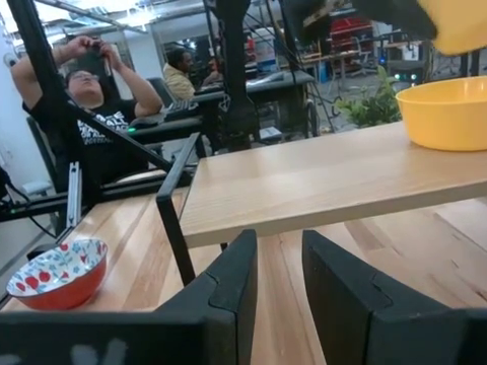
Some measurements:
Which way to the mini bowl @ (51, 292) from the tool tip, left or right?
left
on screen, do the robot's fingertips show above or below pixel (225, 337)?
above
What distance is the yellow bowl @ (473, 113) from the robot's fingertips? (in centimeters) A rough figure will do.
24 centimetres
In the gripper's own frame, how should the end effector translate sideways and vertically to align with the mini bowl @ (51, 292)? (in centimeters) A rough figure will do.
left by 24 centimetres / down by 19 centimetres
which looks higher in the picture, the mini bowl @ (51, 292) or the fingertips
the fingertips
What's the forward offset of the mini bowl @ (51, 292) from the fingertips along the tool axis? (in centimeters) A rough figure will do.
21 centimetres
